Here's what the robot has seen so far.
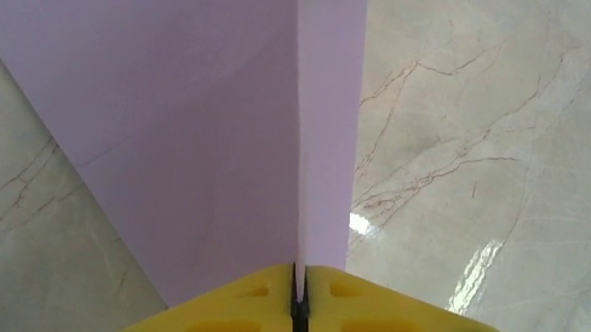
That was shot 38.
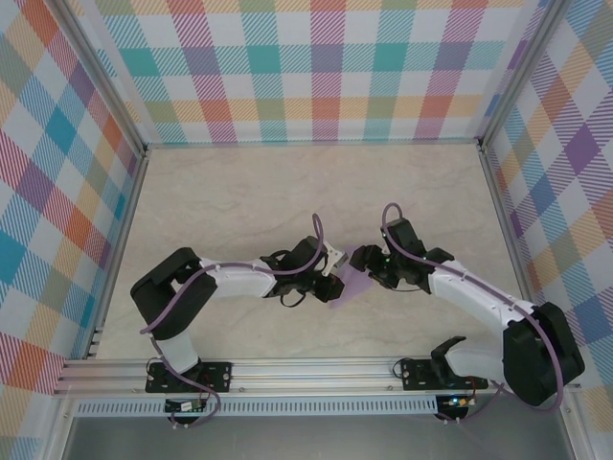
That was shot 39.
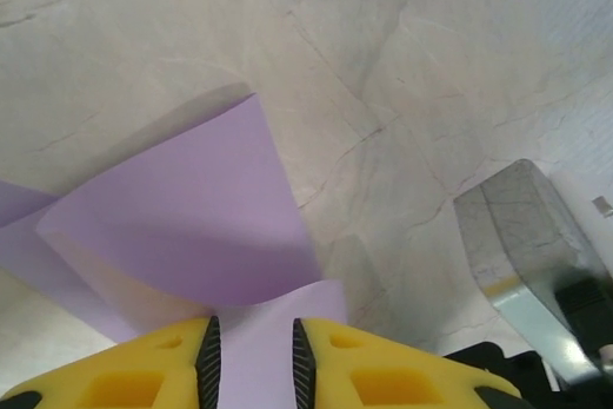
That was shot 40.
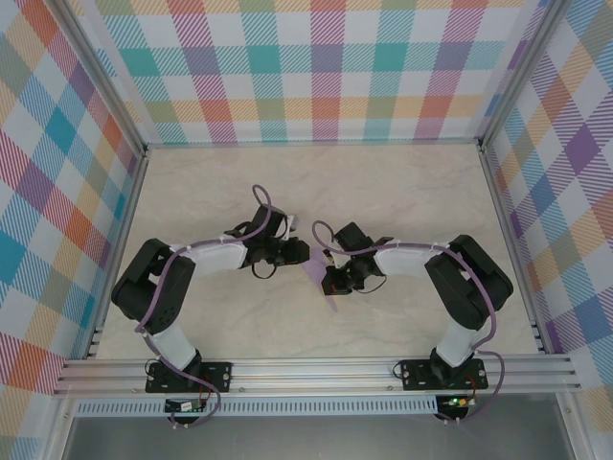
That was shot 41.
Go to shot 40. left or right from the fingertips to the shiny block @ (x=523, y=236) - Right.
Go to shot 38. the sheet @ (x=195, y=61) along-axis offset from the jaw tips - 4 cm.
